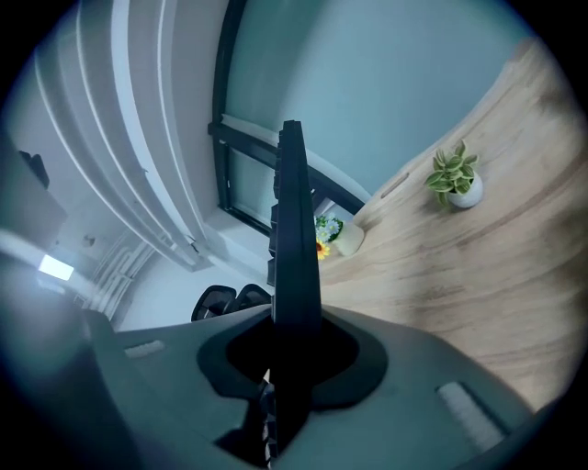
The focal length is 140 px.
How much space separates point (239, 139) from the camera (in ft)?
2.455

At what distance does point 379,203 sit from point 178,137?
1075 millimetres

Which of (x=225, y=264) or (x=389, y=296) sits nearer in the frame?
(x=389, y=296)

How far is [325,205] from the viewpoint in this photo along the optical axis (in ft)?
3.282

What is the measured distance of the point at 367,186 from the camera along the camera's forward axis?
31.00 inches

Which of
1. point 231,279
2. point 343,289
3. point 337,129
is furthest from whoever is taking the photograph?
point 231,279

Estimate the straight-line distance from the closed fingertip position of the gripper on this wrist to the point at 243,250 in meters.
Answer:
1.505

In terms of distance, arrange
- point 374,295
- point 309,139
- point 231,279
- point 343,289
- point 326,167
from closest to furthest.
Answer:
point 374,295
point 343,289
point 309,139
point 326,167
point 231,279

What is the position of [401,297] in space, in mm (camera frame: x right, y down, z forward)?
(182, 108, 188)

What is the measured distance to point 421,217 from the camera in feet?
0.735

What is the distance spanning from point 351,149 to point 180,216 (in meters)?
1.663

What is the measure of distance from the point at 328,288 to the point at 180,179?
1394 mm

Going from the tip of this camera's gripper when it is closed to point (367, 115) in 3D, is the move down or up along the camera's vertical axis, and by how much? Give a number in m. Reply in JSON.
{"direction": "up", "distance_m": 0.618}

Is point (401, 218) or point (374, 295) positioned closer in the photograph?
point (374, 295)

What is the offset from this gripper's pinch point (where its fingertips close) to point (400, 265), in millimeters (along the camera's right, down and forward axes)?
(213, 8, 119)

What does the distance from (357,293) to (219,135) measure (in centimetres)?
115.5

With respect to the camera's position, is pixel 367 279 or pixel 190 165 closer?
pixel 367 279

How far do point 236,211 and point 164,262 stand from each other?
1.806m

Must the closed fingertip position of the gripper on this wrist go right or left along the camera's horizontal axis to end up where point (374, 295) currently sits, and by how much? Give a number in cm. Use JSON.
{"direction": "right", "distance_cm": 17.5}

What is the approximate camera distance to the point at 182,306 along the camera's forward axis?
5.570 ft

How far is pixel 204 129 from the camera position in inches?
27.94

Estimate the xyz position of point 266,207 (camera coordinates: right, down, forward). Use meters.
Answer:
(-0.261, -0.271, 1.340)

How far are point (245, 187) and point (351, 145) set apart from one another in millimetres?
953

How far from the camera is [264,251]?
1.491 metres

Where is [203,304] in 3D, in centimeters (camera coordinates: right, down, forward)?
(-47.9, 37.4, 61.8)

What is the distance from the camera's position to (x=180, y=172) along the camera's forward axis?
33.04 inches

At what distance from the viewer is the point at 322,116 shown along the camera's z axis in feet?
1.883
